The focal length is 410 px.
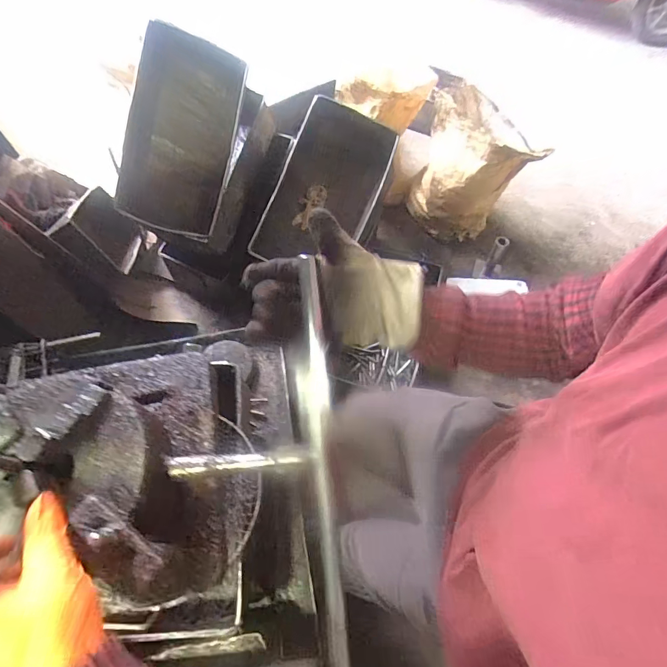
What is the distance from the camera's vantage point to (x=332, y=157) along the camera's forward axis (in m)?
1.509

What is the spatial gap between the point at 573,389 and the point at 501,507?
0.156 meters

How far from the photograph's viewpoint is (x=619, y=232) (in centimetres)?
206.0

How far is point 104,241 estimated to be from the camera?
1.655 meters

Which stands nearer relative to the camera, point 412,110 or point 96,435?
point 96,435

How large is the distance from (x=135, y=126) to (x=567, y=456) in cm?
165.1

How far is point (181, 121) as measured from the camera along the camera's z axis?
1506mm

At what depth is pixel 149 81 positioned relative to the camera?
4.610 ft

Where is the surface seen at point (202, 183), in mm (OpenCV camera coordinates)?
(-519, -593, 1614)

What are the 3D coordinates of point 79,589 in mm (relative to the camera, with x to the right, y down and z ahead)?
(-172, 173, 275)

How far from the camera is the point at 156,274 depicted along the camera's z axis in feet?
6.075

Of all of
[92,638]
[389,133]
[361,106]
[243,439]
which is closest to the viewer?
[92,638]

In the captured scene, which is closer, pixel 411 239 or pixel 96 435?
pixel 96 435

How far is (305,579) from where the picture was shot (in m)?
0.889

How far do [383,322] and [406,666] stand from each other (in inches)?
49.63

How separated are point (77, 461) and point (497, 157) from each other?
4.942 feet

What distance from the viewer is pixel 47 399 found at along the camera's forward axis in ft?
1.384

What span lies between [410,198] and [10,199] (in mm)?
1608

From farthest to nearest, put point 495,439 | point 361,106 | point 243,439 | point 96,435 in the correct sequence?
point 361,106 → point 243,439 → point 495,439 → point 96,435

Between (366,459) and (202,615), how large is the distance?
409mm

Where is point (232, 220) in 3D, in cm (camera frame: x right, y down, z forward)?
(-41.4, -46.1, 166.3)

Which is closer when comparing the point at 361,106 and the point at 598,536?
the point at 598,536

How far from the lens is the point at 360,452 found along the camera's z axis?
32.41 inches
